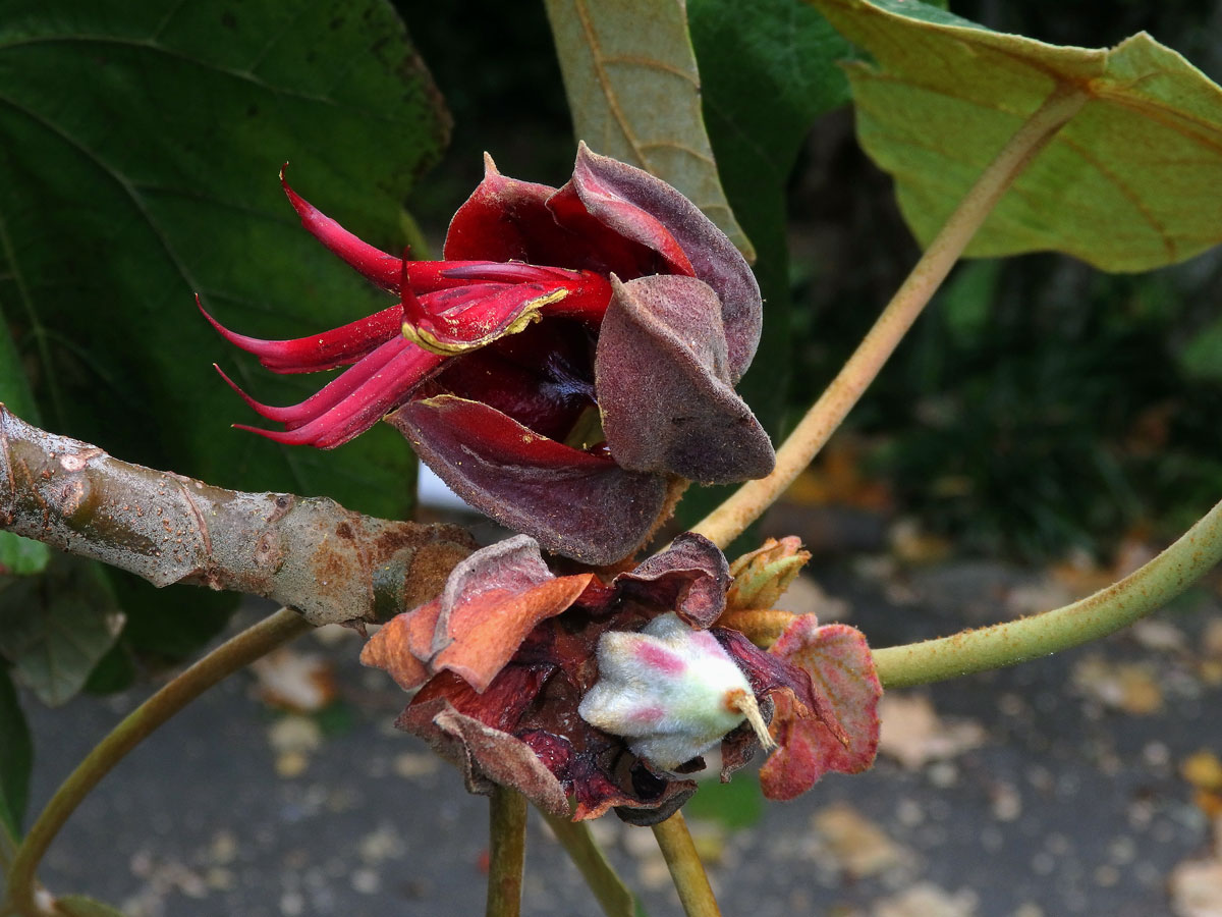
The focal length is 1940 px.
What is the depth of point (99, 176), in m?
0.393
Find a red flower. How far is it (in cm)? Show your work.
Position in the image: (548, 356)
Opposite edges: (220, 331), (747, 356)
Size in the image = sqrt((747 - 220)^2 + (356 - 331)^2) = 528 px
True size: about 7.2 cm
Distance = focal length * true size / size in the image = 1940 * 7.2 / 528 = 26.5 cm
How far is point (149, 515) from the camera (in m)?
0.251
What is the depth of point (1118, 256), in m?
0.444
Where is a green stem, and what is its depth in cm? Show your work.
Position in the image: (893, 322)
Opposite edges: (717, 545), (1073, 87)
Size in the image = sqrt((1073 - 717)^2 + (545 - 87)^2) = 580 px
True size: about 10.0 cm
Distance = focal length * true size / size in the image = 1940 * 10.0 / 580 = 33.4 cm
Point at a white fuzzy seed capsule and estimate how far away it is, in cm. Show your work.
Position in the image: (670, 691)
Opposite edges: (599, 673), (763, 720)
Size in the image = sqrt((763 - 599)^2 + (720 - 673)^2) = 171 px
True size: about 2.2 cm
Distance = focal length * true size / size in the image = 1940 * 2.2 / 171 = 25.0 cm
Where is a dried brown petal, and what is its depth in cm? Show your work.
Position in the image: (838, 696)
Opposite edges: (804, 791), (841, 625)
Size in the image = sqrt((841 - 804)^2 + (791 - 625)^2) = 170 px
True size: about 2.4 cm
Distance = focal length * true size / size in the image = 1940 * 2.4 / 170 = 27.4 cm
